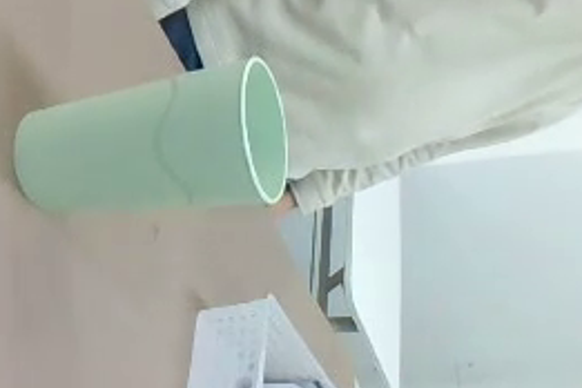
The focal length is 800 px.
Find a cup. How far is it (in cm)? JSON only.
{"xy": [150, 139], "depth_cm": 45.6}
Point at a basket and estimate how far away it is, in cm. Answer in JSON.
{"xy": [215, 386], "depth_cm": 72.1}
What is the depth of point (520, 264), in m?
2.835
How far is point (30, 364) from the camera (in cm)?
50.3
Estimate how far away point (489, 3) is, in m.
0.761
